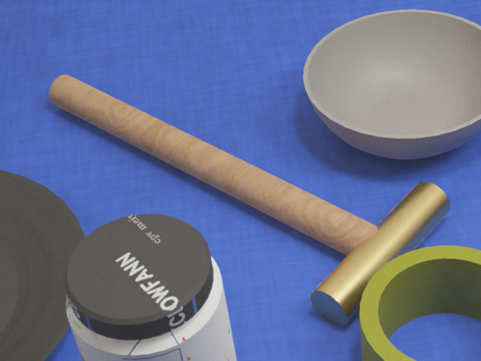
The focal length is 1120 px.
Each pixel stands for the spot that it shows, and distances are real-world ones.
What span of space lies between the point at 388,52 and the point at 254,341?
260 mm

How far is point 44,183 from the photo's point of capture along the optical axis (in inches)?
30.89

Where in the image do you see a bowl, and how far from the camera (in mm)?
(399, 83), 811 mm

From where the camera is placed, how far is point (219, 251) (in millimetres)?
719

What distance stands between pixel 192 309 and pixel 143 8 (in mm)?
465

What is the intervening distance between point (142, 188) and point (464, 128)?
221 millimetres

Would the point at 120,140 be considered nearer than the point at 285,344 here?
No

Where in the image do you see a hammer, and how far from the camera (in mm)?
(272, 195), 717 mm

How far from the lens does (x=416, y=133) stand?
0.773m

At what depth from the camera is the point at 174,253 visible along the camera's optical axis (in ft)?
1.733

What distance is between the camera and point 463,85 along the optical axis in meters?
0.791

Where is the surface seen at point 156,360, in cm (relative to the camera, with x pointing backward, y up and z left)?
(-51.6, -8.3, 3.9)

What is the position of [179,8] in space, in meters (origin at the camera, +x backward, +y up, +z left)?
(-0.922, 0.141, 0.050)

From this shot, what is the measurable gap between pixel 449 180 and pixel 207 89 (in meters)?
0.203

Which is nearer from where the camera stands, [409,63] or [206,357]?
[206,357]

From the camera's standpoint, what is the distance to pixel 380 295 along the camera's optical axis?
0.615 metres

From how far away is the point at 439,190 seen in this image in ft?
2.301

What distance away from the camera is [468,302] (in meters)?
0.650
